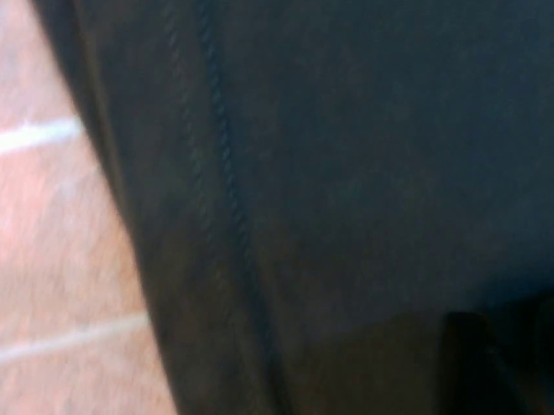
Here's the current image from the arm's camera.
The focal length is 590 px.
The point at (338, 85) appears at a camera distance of 11.4 cm.
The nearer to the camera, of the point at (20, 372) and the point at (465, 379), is the point at (465, 379).
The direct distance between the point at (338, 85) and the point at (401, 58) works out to 1.4 cm.
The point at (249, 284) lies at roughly 11.8 cm from the camera.
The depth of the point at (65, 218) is 11.8 cm.
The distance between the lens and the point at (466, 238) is 11.9 cm.
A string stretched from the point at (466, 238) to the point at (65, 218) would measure 8.0 cm.
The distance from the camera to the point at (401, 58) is 11.3 cm.
